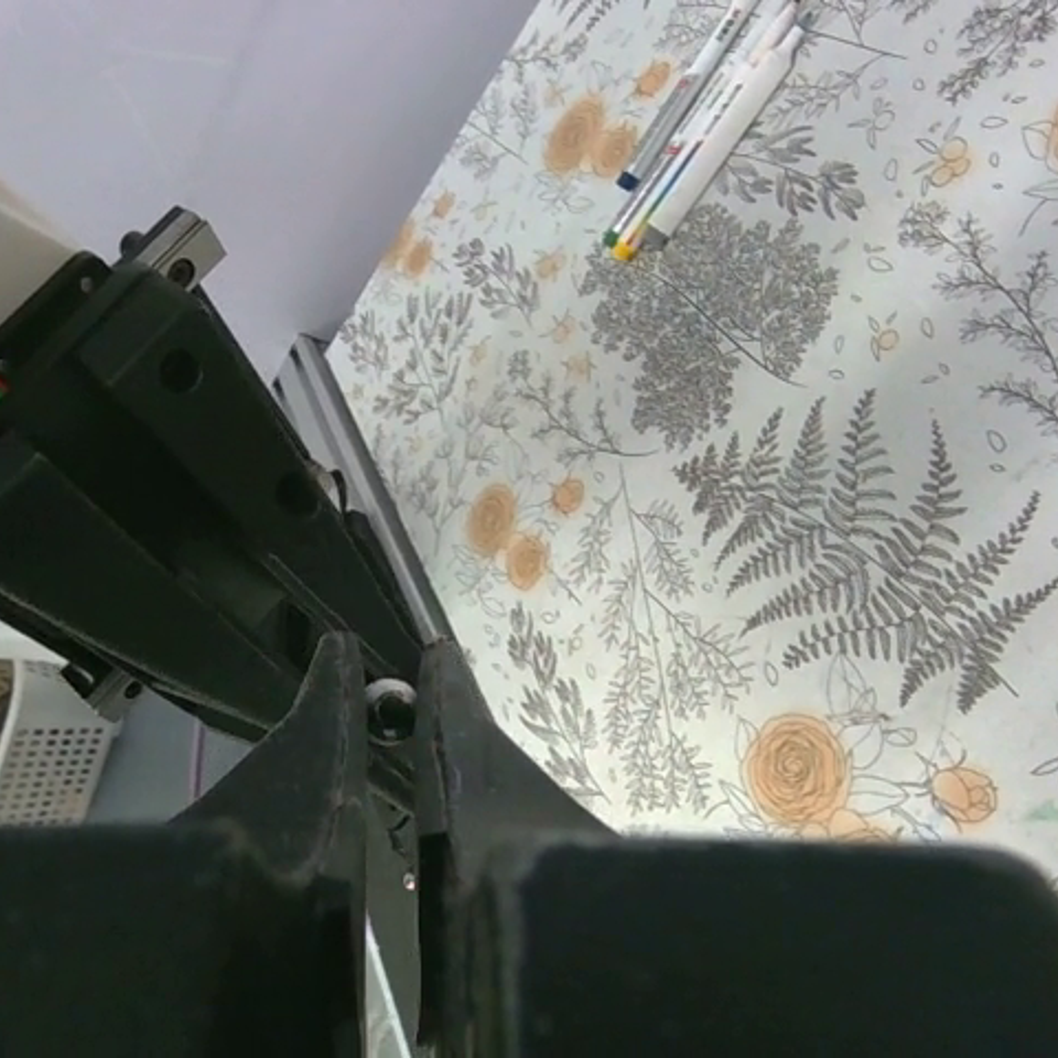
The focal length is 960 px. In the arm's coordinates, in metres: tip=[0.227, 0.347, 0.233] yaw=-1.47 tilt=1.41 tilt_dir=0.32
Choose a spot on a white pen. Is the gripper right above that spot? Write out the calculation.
White pen: at (768, 71)
Going straight down, the gripper lands at: (1037, 792)
Gap right in the picture ≈ -0.029 m
Gap up in the picture ≈ 0.310 m
Picture right, in the arm's axes = (cos(yaw), sin(yaw)) = (cos(-1.47), sin(-1.47)) = (0.101, -0.995)
Picture up, in the arm's axes = (-sin(yaw), cos(yaw)) = (0.995, 0.101)
Move = gap right * picture right + gap up * picture up = -0.029 * (0.101, -0.995) + 0.310 * (0.995, 0.101) = (0.306, 0.060) m
Target = tip + move = (0.227, 0.347) + (0.306, 0.060) = (0.533, 0.407) m
Distance to move = sqrt(0.306^2 + 0.060^2) = 0.312 m
Lined up (within 0.02 m)? 0.312 >= 0.02, so no
